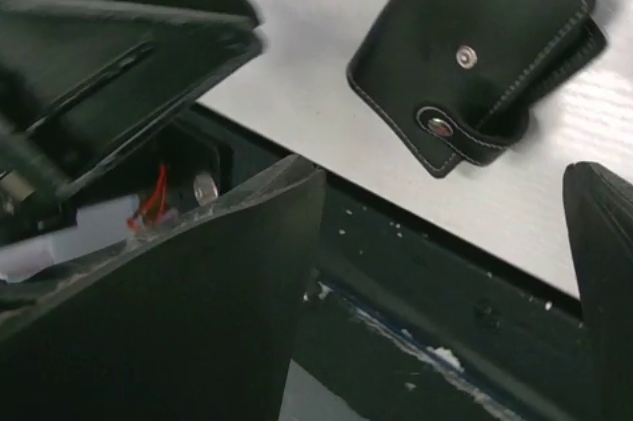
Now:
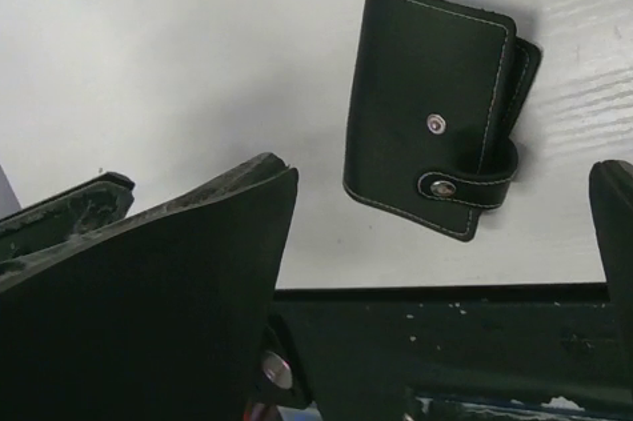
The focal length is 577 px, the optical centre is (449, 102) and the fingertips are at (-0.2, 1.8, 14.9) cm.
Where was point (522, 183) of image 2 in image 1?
[518, 154]
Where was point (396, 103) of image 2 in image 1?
[438, 17]
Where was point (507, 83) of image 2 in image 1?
[557, 56]
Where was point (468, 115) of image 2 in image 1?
[500, 65]
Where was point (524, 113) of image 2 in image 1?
[555, 93]
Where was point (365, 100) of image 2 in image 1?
out of view
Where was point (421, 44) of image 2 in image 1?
out of view
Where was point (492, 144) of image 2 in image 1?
[508, 105]
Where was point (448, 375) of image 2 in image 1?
[356, 278]
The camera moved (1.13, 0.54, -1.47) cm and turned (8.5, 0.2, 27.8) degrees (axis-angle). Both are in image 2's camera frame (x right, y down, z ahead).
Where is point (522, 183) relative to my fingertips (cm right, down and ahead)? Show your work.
In image 1: (518, 154)
Lens distortion: small
With the camera's turn undone = (518, 154) rotated by (-8.5, -0.2, -27.8) degrees = (555, 200)
Parallax in x = 555 - 522 = 33 px
Pixels from centre = 555 - 449 = 106 px
Depth = (focal length * move right - pixels from centre * move ahead) / parallax = (577 * 1.13 - 106 * (-1.47)) / 33 = (652.01 - (-155.82)) / 33 = 807.83 / 33 = 24.5 cm
Right of the camera = (x - centre x) * depth / focal length = (522 - 449) * 24.5 / 577 = 3.1 cm
Down from the camera = (y - centre y) * depth / focal length = (183 - 102) * 24.5 / 577 = 3.4 cm
Offset = (right, down, depth) - fingertips = (3.1, 3.4, 24.5) - (-0.2, 1.8, 14.9) = (3.3, 1.6, 9.6) cm
If I closed now, would that point be between the fingertips? no
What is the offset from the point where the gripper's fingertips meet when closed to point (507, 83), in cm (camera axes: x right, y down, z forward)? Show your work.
In image 1: (557, 56)
Lens distortion: small
With the camera's turn undone = (557, 56) rotated by (-8.5, -0.2, -27.8) degrees = (541, 94)
Parallax in x = 541 - 507 = 34 px
Pixels from centre = 541 - 449 = 92 px
Depth = (focal length * move right - pixels from centre * move ahead) / parallax = (577 * 1.13 - 92 * (-1.47)) / 34 = (652.01 - (-135.24)) / 34 = 787.25 / 34 = 23.2 cm
Right of the camera = (x - centre x) * depth / focal length = (507 - 449) * 23.2 / 577 = 2.3 cm
Down from the camera = (y - centre y) * depth / focal length = (83 - 102) * 23.2 / 577 = -0.8 cm
Offset = (right, down, depth) - fingertips = (2.3, -0.8, 23.2) - (-0.2, 1.8, 14.9) = (2.5, -2.6, 8.3) cm
If I closed now, would that point be between the fingertips? no
